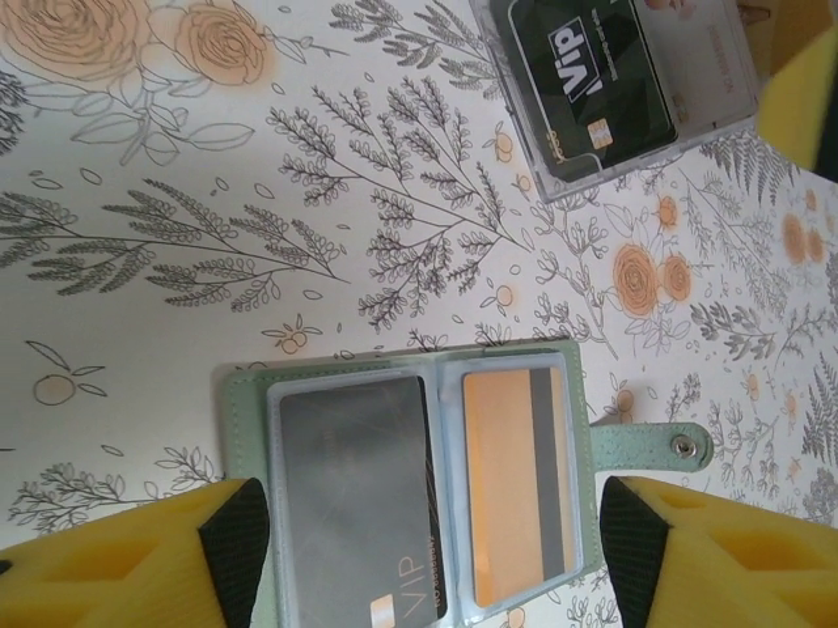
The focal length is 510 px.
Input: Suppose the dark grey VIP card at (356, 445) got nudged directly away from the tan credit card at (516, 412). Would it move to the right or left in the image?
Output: left
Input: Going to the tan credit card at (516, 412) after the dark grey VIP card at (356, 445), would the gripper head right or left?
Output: right
